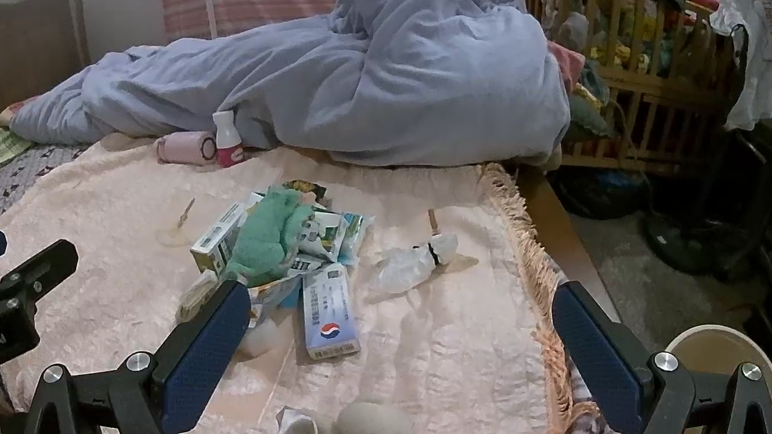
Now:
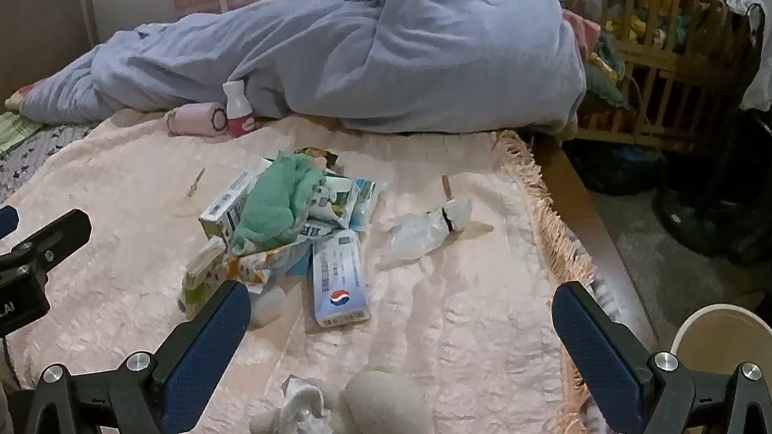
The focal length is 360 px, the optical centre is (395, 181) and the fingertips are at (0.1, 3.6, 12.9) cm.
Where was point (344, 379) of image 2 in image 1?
[336, 409]
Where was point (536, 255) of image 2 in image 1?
[520, 286]
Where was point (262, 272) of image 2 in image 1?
[255, 307]
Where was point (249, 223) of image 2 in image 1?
[241, 258]
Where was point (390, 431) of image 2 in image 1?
out of view
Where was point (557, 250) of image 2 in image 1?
[541, 281]
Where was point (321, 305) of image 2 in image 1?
[312, 338]
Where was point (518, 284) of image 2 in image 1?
[502, 316]
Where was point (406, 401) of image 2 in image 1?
[396, 430]
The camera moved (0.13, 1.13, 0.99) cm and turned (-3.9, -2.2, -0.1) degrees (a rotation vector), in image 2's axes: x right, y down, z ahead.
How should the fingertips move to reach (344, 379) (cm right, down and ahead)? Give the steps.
In image 1: (336, 409)
Lens distortion: too large to triangulate
Depth ≈ 23.6 cm
Right of the camera ≈ -3.7 cm
Down from the camera ≈ 14.7 cm
Offset = (right, down, depth) - fingertips = (-3.7, 14.7, 23.6) - (0.1, 3.6, 12.9) = (-3.8, 11.1, 10.7) cm
If I closed now, would that point be between the fingertips? no
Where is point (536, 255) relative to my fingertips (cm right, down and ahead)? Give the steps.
In image 1: (520, 286)
Lens distortion: small
Corrected for the turn = (520, 286) rotated by (3.9, 2.2, 0.1) degrees = (533, 261)
Parallax in y = 261 - 255 = 6 px, too small to triangulate
Depth ≈ 32.5 cm
Right of the camera ≈ 13.7 cm
Down from the camera ≈ 7.2 cm
Offset = (right, down, depth) - fingertips = (13.7, 7.2, 32.5) - (0.1, 3.6, 12.9) = (13.6, 3.6, 19.6) cm
If I closed now, would that point be between the fingertips? no
